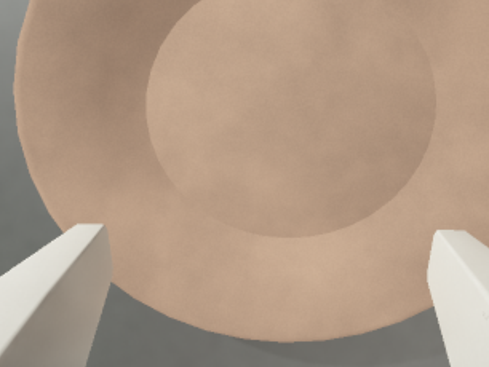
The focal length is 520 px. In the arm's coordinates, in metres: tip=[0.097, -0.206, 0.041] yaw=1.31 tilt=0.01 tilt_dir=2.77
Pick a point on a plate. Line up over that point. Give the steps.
Plate: at (293, 78)
Where the gripper would land: (272, 94)
Offset right in the image ≈ 0.009 m
Offset up in the image ≈ 0.006 m
Image right, in the arm's axes = (cos(yaw), sin(yaw)) = (cos(1.31), sin(1.31)) = (0.258, 0.966)
Image up, in the arm's axes = (-sin(yaw), cos(yaw)) = (-0.966, 0.258)
Move = offset right × image right + offset up × image up = 0.009 × (0.258, 0.966) + 0.006 × (-0.966, 0.258) = (-0.003, 0.010) m
New position = tip + move = (0.097, -0.206) + (-0.003, 0.010) = (0.094, -0.196) m
Distance to move = √((-0.003)² + 0.010²) = 0.010 m
Lined up before the move (within 0.02 m)? 0.010 < 0.02, so yes
